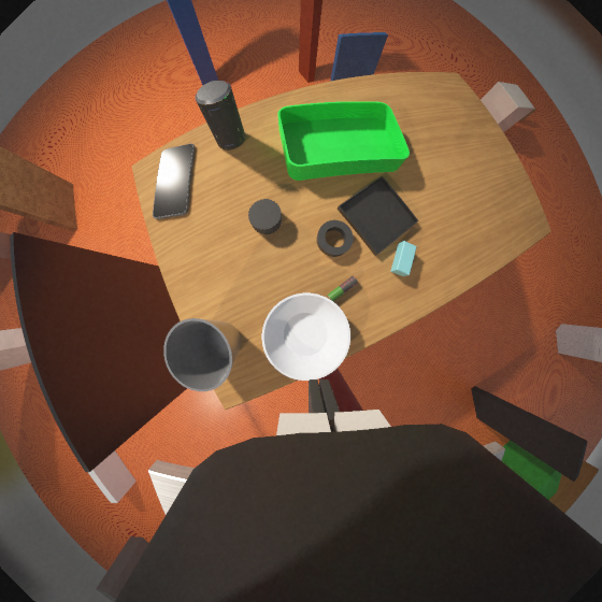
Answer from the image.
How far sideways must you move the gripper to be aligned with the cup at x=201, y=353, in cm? 15.8 centimeters to the left
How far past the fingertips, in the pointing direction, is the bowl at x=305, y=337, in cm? 25.6 centimeters
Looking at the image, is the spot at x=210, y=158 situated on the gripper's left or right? left
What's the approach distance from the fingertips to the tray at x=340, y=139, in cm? 26.1 centimeters
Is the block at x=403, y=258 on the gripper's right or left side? right
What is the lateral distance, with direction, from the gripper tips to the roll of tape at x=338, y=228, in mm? 50 millimeters to the right
